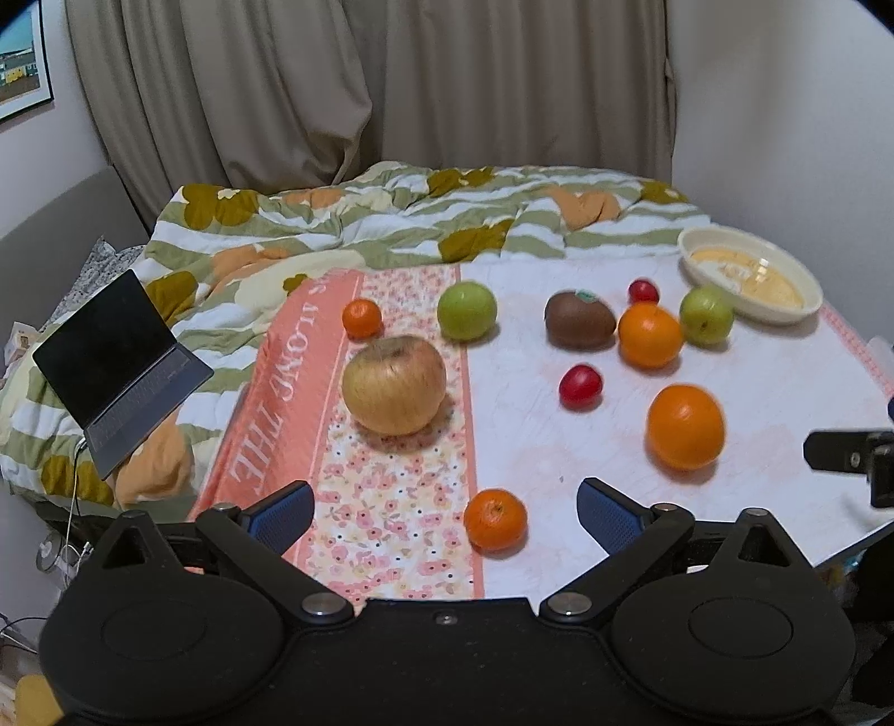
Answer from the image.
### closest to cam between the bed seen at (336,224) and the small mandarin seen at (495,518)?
The small mandarin is the nearer one.

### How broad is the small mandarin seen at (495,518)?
Roughly 3.6 cm.

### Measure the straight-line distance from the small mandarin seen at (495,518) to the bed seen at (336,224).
My estimate is 94.5 cm.

